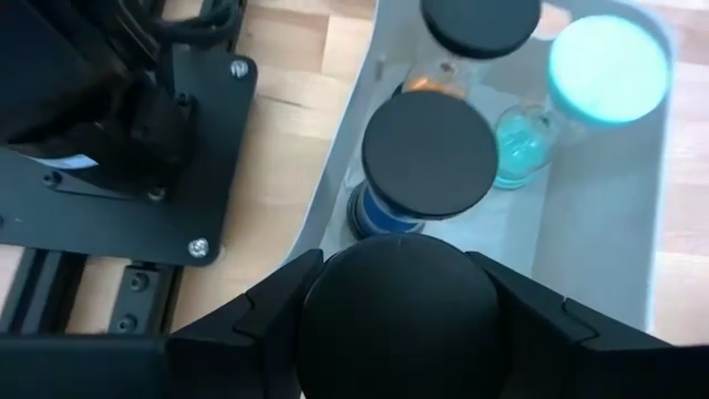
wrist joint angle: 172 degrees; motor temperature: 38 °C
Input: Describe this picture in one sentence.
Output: A black gripper holds a round black object over a pale grey bin containing several clear jars with round lids, with black mechanical equipment on the left.
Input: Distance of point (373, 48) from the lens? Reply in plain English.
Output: The image puts point (373, 48) at a depth of 18.8 cm.
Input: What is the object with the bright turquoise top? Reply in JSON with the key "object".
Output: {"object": "small clear jar with a turquoise lid"}
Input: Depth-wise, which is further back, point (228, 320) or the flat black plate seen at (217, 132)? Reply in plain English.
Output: Checking point (228, 320) against the flat black plate seen at (217, 132), the farther from the camera turns out to be the flat black plate seen at (217, 132).
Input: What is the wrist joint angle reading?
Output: 172 degrees
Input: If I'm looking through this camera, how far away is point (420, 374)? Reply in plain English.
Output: The distance between the lens and point (420, 374) is 7.2 cm.
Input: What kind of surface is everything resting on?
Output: A light wooden surface
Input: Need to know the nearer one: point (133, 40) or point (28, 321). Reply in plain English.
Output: Out of point (133, 40) and point (28, 321), closest to the camera is point (133, 40).
